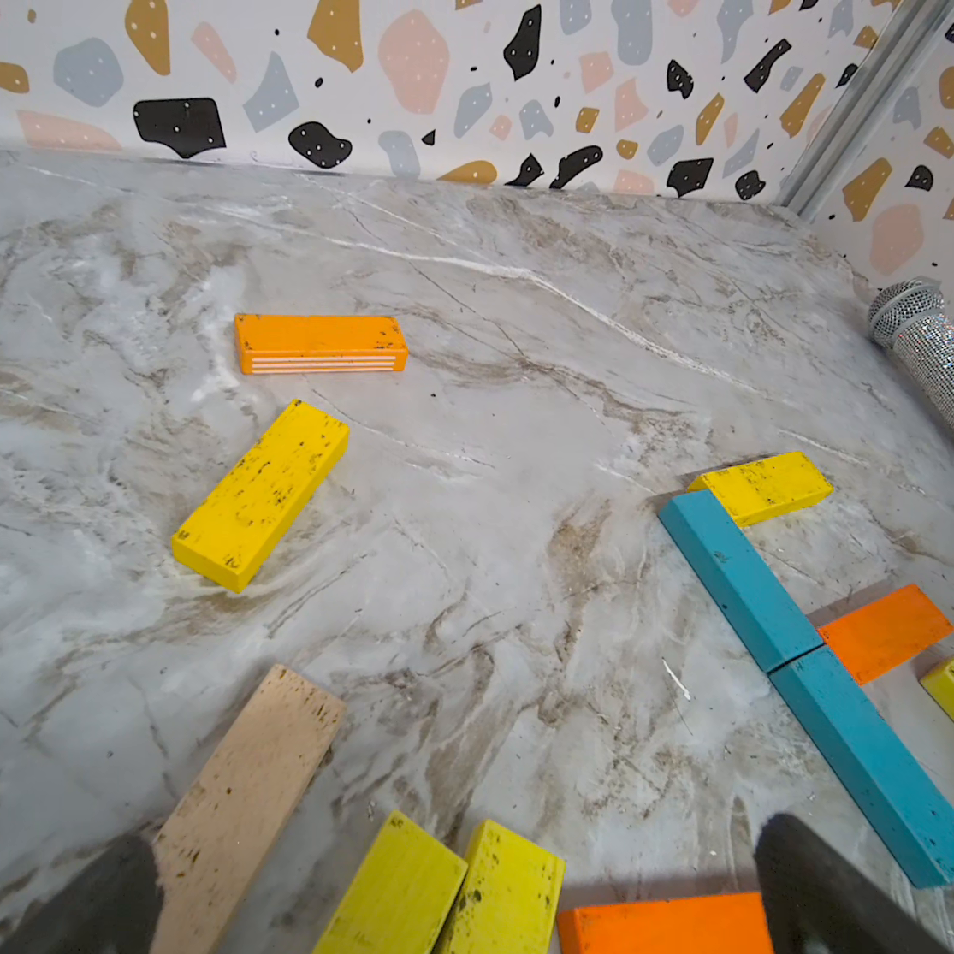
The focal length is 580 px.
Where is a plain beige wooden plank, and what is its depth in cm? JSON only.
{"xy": [220, 832], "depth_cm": 16.8}
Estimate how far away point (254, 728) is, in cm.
18.5
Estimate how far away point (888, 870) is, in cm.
23.0
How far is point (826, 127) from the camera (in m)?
0.617
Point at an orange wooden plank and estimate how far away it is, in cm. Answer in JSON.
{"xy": [899, 625], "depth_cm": 28.8}
